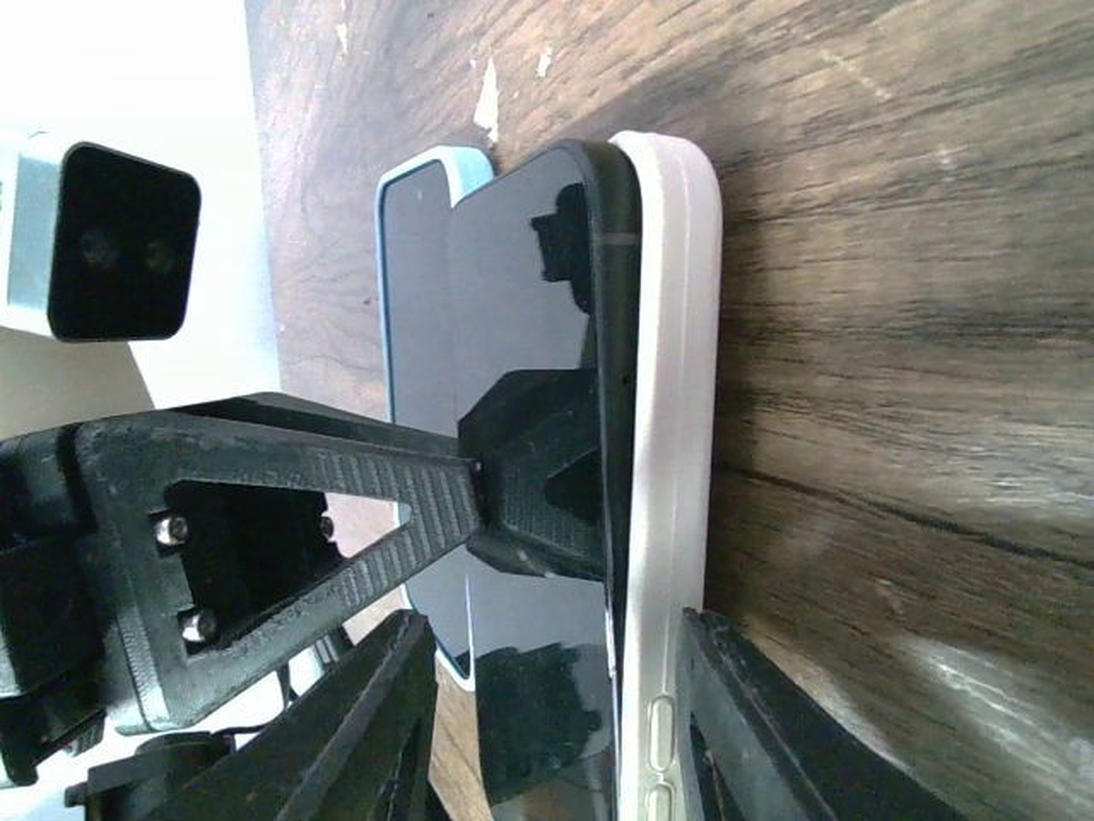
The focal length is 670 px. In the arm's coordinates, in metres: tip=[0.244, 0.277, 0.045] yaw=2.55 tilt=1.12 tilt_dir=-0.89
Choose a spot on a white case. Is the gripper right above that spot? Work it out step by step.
White case: at (677, 183)
Spot straight below the gripper: (605, 638)
Gap right in the image ≈ 0.006 m
Gap up in the image ≈ 0.064 m
Image right, in the arm's axes = (cos(yaw), sin(yaw)) = (cos(2.55), sin(2.55)) = (-0.830, 0.558)
Image up, in the arm's axes = (-sin(yaw), cos(yaw)) = (-0.558, -0.830)
Move = gap right · image right + gap up · image up = 0.006 · (-0.830, 0.558) + 0.064 · (-0.558, -0.830) = (-0.041, -0.050) m
Goal = tip + move = (0.244, 0.277) + (-0.041, -0.050) = (0.203, 0.227) m
Length of the move = √((-0.041)² + (-0.050)²) = 0.065 m
Lined up (within 0.02 m)? 0.065 ≥ 0.02, so no
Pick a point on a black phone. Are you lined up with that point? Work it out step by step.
Black phone: at (522, 332)
Spot straight below the gripper: (605, 638)
Gap right in the image ≈ -0.026 m
Gap up in the image ≈ 0.044 m
Image right, in the arm's axes = (cos(yaw), sin(yaw)) = (cos(2.55), sin(2.55)) = (-0.830, 0.558)
Image up, in the arm's axes = (-sin(yaw), cos(yaw)) = (-0.558, -0.830)
Move = gap right · image right + gap up · image up = -0.026 · (-0.830, 0.558) + 0.044 · (-0.558, -0.830) = (-0.003, -0.051) m
Goal = tip + move = (0.244, 0.277) + (-0.003, -0.051) = (0.241, 0.226) m
Length of the move = √((-0.003)² + (-0.051)²) = 0.051 m
Lined up (within 0.02 m)? 0.051 ≥ 0.02, so no
